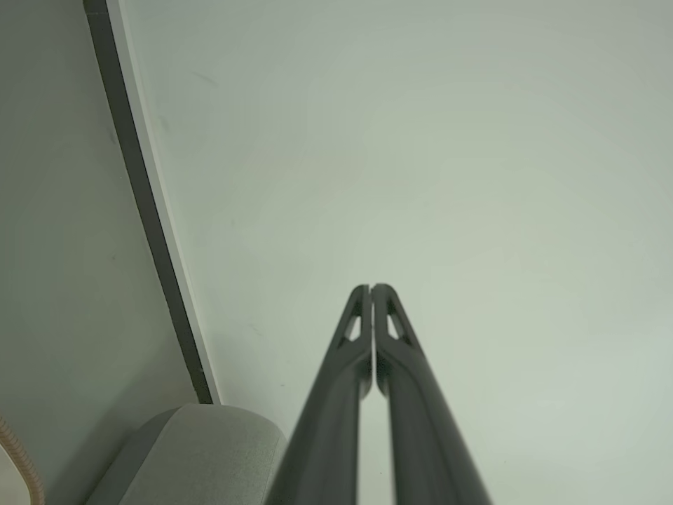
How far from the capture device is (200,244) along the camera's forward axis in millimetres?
789

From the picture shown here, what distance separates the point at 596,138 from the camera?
609 mm

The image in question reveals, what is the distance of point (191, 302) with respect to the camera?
851 millimetres

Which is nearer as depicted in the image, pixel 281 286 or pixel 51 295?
pixel 51 295

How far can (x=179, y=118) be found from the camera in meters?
0.678

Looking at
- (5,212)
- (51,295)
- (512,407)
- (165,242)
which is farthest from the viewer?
(512,407)

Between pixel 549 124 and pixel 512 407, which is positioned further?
pixel 512 407

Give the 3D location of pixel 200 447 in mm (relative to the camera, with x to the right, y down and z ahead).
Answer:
(-256, 369, 642)

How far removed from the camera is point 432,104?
62.1cm

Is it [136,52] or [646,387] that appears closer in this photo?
[136,52]

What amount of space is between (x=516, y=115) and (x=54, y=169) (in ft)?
2.592

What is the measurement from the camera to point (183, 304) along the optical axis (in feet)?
2.796

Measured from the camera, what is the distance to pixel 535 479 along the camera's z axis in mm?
1035

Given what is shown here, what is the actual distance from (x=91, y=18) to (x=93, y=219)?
34.8 centimetres

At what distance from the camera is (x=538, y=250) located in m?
0.715

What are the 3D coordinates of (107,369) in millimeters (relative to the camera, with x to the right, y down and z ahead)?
(-437, 224, 667)

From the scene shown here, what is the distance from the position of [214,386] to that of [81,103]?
0.731m

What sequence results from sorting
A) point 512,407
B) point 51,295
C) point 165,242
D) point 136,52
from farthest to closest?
point 512,407
point 165,242
point 136,52
point 51,295

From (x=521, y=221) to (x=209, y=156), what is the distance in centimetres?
65.6

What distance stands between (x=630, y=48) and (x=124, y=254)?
1.025 meters

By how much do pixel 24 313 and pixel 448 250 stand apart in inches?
29.27

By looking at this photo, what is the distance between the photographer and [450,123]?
0.631 meters

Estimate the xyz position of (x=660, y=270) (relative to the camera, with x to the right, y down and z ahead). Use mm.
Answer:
(736, 39, 696)
